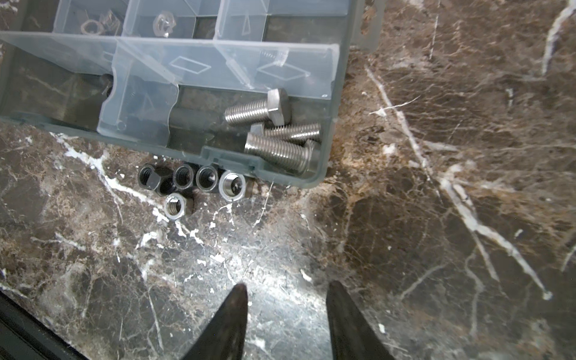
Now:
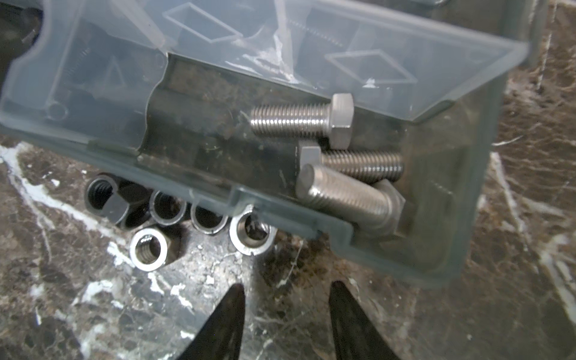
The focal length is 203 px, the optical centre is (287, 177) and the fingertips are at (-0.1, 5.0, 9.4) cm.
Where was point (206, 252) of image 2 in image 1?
[209, 207]
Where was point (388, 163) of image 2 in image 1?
[309, 130]
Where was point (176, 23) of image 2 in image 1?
[177, 67]
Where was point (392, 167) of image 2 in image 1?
[312, 132]
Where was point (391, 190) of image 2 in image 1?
[308, 145]
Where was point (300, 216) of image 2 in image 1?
[240, 159]
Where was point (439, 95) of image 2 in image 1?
[326, 79]
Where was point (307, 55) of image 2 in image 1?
[253, 71]
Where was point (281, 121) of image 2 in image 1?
[242, 114]
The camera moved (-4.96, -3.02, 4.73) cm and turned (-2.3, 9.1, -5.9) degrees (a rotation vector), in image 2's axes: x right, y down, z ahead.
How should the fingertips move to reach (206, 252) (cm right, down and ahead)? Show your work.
Match in image 1: (209, 207)
Lens distortion: small
With the camera's turn undone = (209, 207) rotated by (2.3, -9.1, 5.9) degrees = (167, 190)
Disparity in y = 190 - 252 = -62 px
Pixels from centre = 190 - 177 = 13 px
Depth = (focal length * move down - pixels from centre * move ahead) / disparity = (203 * (-3.02) - 13 * 4.73) / (-62) = (-613.06 - 61.49) / (-62) = -674.55 / (-62) = 10.9 cm
Right of the camera ≈ -4.3 cm
Down from the camera ≈ 3.8 cm
Offset = (right, down, depth) - fingertips = (-4.3, 3.8, 10.9) - (-0.1, 5.0, 9.4) = (-4.2, -1.2, 1.5) cm
Between the fingers? no
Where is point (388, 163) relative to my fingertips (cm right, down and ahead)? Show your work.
Match in image 1: (309, 130)
Lens distortion: small
With the camera's turn undone = (309, 130) rotated by (2.3, -9.1, 5.9) degrees = (282, 123)
Disparity in x = 282 - 388 = -106 px
Pixels from centre = 282 - 287 = -5 px
Depth = (focal length * move right - pixels from centre * move ahead) / disparity = (203 * (-4.96) - (-5) * 4.73) / (-106) = (-1006.88 - (-23.65)) / (-106) = -983.23 / (-106) = 9.3 cm
Right of the camera = (x - centre x) * depth / focal length = (388 - 287) * 9.3 / 203 = 4.6 cm
Down from the camera = (y - centre y) * depth / focal length = (163 - 177) * 9.3 / 203 = -0.6 cm
Offset = (right, down, depth) - fingertips = (4.6, -0.6, 9.3) - (-0.1, 5.0, 9.4) = (4.7, -5.6, -0.1) cm
Between the fingers? no
